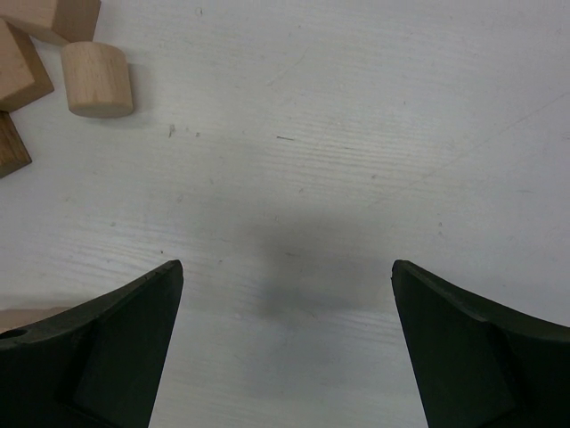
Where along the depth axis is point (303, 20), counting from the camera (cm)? 18.3cm.
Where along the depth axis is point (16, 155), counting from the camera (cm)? 18.5cm.
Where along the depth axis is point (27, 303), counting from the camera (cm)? 19.8cm.
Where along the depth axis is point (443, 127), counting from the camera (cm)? 18.3cm.
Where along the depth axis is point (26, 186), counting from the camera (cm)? 19.5cm.
